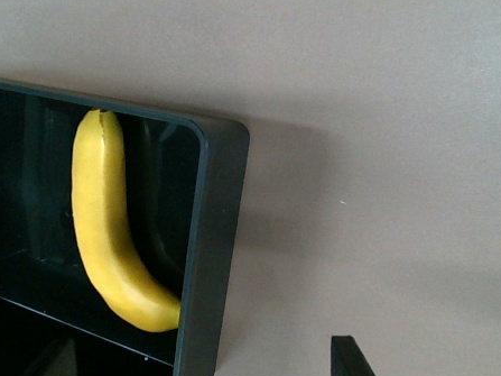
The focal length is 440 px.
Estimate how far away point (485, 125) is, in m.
0.26
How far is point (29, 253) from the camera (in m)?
0.42
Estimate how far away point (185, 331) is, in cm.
24.9
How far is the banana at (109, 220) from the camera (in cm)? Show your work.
Physical size ≈ 16.7 cm
Endpoints: (78, 126), (147, 330)
Size in the image = √((147 − 78)² + (330 − 126)²) = 215 px
Depth = focal length × physical size ÷ size in the image = 440 × 16.7 ÷ 215 = 34.2 cm
